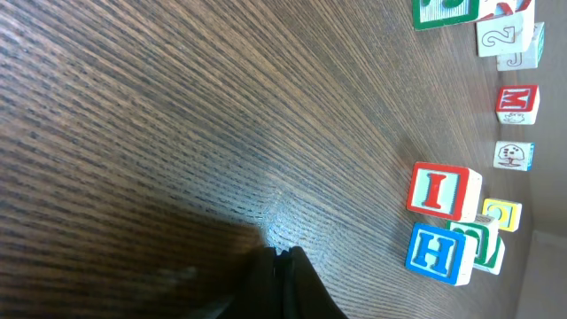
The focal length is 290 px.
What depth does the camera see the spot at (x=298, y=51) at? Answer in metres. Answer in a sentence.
The distance between the lens and the spot at (x=298, y=51) is 0.096 m.
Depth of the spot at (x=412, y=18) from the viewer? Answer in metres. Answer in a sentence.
The distance between the lens and the spot at (x=412, y=18) is 0.147 m.
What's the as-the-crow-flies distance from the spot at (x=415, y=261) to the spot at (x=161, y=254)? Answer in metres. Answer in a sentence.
The distance separating the spot at (x=415, y=261) and the spot at (x=161, y=254) is roughly 0.159 m.
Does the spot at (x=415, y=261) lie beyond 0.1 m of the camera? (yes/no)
Yes.
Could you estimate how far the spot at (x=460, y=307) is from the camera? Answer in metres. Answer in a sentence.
The picture puts the spot at (x=460, y=307) at a depth of 0.297 m.
